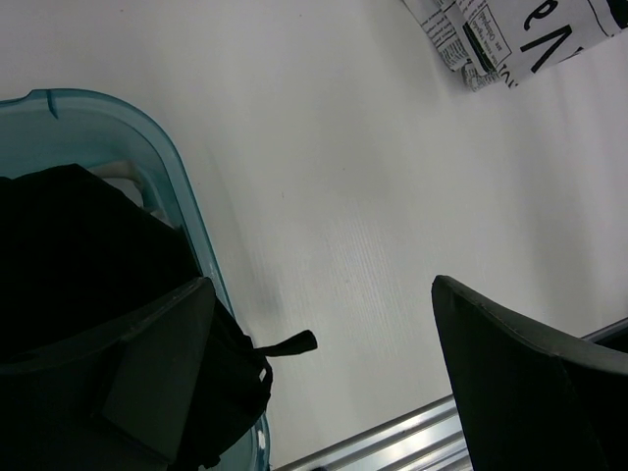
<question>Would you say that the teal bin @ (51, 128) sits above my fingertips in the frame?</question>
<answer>yes</answer>
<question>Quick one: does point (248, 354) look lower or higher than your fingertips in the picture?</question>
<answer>lower</answer>
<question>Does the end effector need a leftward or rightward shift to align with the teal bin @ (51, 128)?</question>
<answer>left</answer>
